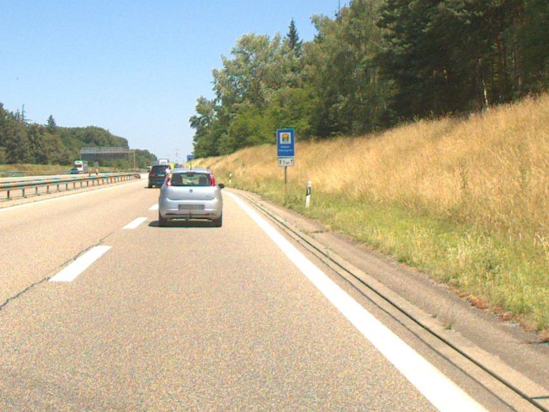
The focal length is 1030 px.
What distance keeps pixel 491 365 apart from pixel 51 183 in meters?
50.9

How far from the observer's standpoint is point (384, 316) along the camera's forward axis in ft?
35.8

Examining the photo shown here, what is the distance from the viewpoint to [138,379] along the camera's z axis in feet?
24.7

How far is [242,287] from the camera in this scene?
1317 cm

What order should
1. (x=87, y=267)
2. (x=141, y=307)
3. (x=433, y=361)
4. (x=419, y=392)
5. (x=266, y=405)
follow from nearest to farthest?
1. (x=266, y=405)
2. (x=419, y=392)
3. (x=433, y=361)
4. (x=141, y=307)
5. (x=87, y=267)

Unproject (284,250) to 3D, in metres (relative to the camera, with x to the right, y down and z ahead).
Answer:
(0.18, 0.78, 19.08)

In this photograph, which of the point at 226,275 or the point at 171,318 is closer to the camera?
the point at 171,318

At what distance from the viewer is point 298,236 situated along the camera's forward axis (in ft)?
75.3

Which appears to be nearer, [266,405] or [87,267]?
[266,405]

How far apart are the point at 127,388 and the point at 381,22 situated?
68717mm

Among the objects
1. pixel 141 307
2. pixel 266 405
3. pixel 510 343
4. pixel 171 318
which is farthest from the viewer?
pixel 141 307

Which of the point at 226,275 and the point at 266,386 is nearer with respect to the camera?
the point at 266,386

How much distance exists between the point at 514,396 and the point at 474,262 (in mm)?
7543

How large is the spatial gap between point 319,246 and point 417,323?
9741 millimetres

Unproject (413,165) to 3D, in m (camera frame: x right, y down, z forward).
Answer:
(4.01, -1.12, 30.24)

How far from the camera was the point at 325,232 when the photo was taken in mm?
23890

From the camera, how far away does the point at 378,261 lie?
54.6 ft

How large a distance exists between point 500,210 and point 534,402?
12.3m

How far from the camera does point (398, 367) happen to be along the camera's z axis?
8.28m

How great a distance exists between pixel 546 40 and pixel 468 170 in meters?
18.9

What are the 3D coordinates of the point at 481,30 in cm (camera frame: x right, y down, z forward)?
(1013, -823, 5120)

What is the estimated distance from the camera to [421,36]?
59946mm

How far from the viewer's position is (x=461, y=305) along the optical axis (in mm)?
11679
